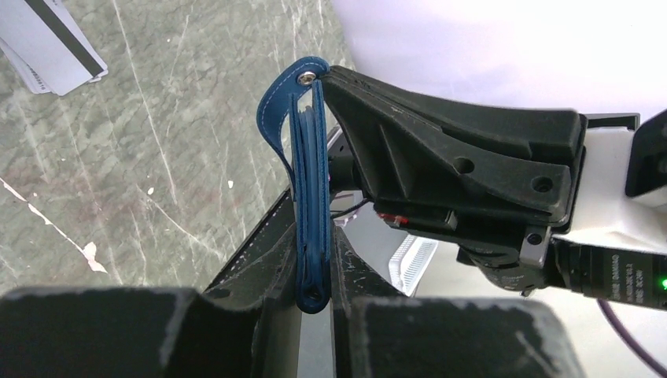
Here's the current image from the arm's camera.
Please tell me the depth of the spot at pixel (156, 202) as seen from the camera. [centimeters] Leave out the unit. 37
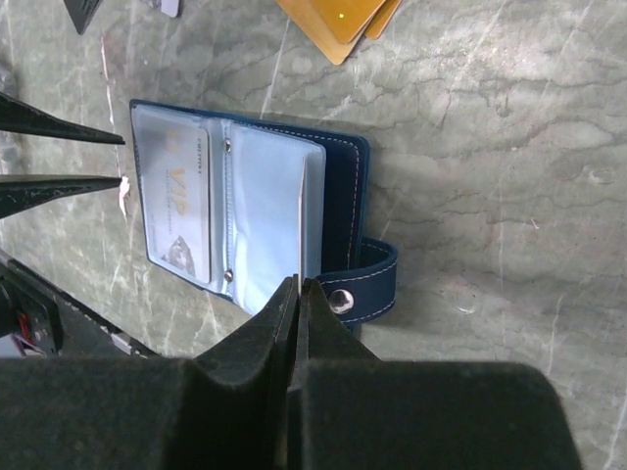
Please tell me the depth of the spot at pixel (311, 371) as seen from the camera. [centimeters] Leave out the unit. 3
